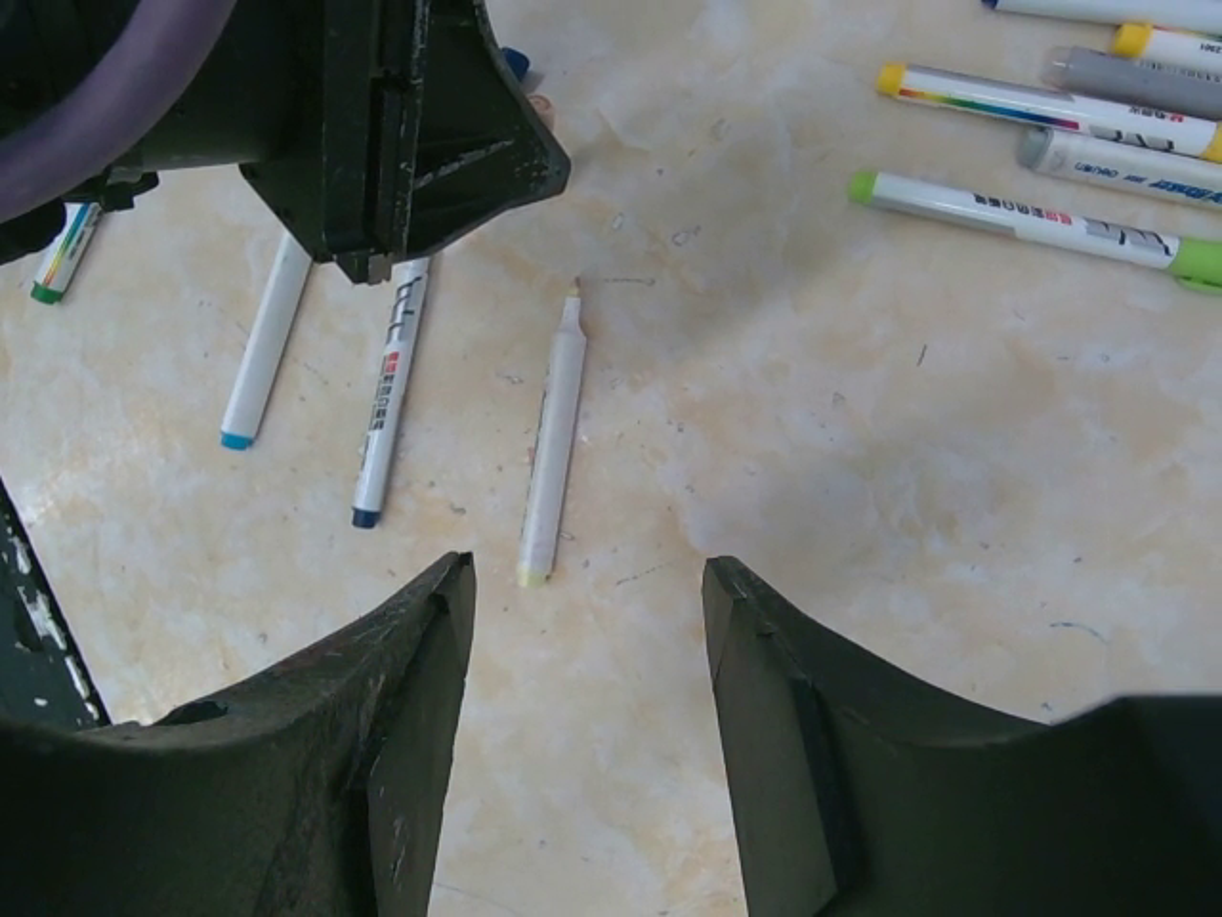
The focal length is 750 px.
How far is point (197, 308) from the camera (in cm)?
30.7
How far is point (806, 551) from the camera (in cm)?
26.1
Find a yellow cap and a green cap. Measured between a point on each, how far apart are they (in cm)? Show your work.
Yellow cap: pixel (1135, 37), depth: about 22.8 cm
Green cap: pixel (1198, 262), depth: about 22.6 cm
Difference in the image plane: about 7.2 cm
Depth difference = 22.8 - 22.6 = 0.2 cm
Distance = sqrt(difference in the image plane^2 + depth difference^2) = sqrt(7.2^2 + 0.2^2) = 7.2 cm
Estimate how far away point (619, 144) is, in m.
0.270
